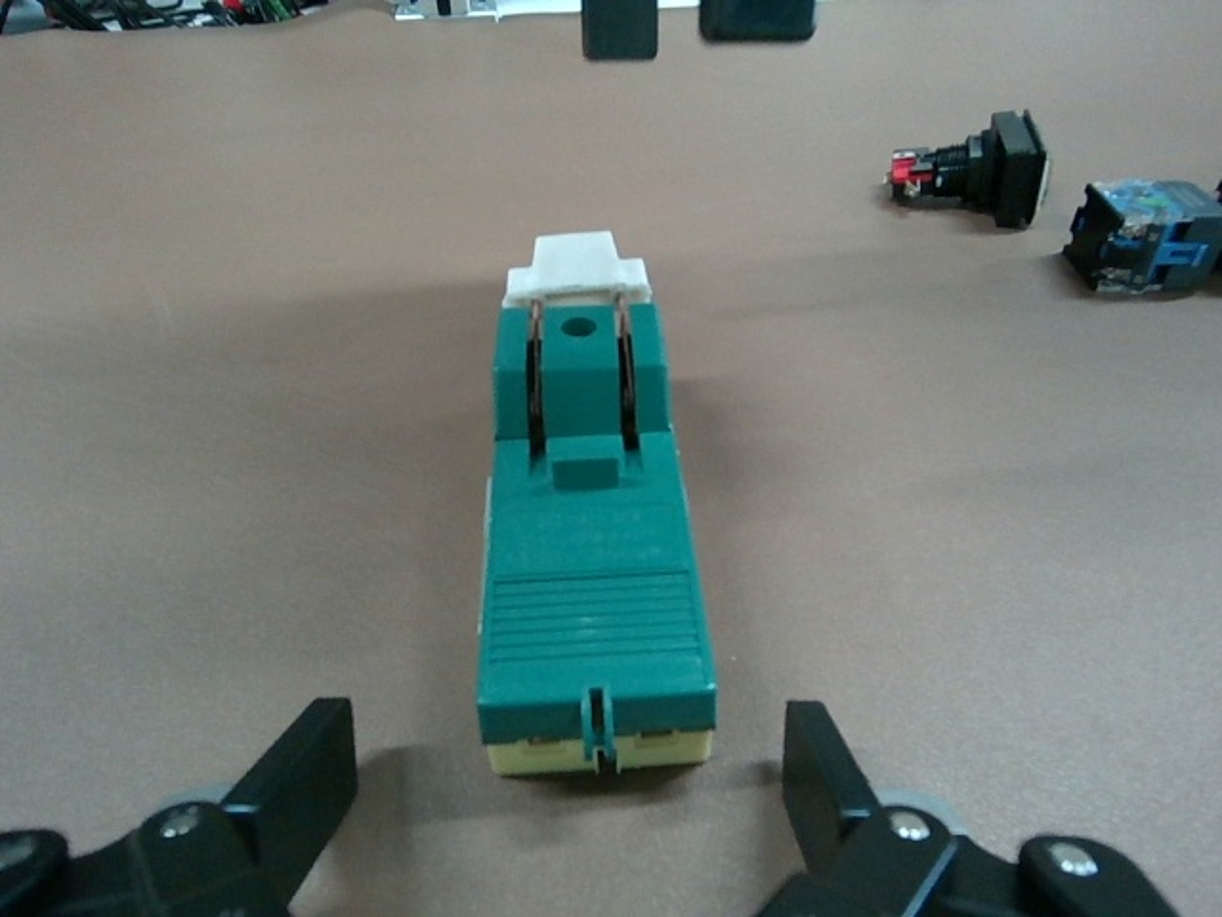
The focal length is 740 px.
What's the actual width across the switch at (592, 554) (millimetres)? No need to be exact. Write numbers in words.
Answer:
Forty-four millimetres.
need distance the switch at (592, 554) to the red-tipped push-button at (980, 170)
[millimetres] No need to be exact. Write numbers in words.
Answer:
Two hundred eighty millimetres.
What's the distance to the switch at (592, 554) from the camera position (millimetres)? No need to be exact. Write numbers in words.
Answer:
One hundred fifty-one millimetres.
